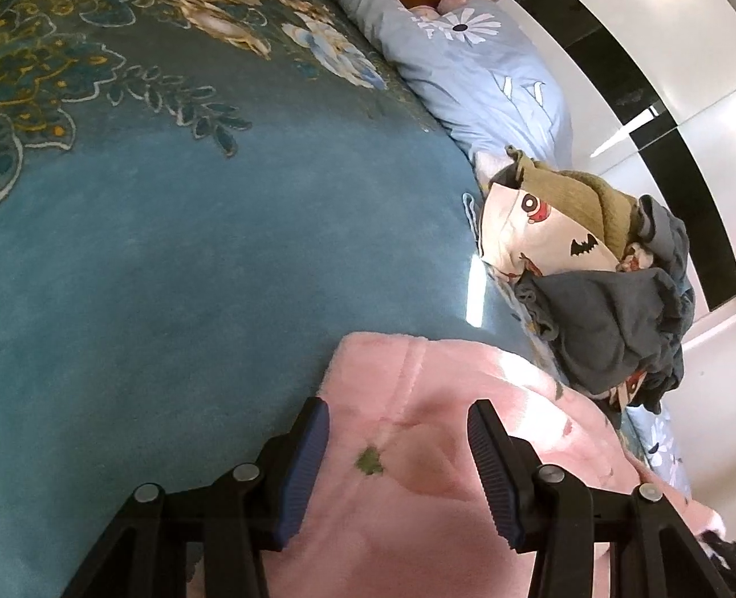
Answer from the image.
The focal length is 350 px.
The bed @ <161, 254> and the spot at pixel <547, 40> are 193 cm apart.
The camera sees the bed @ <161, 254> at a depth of 12 cm.
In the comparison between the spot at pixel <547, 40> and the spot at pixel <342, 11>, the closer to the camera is the spot at pixel <342, 11>.
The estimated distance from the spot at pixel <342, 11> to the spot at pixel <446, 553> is 87 cm.
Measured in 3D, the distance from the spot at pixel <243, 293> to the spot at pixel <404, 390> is 8 cm.
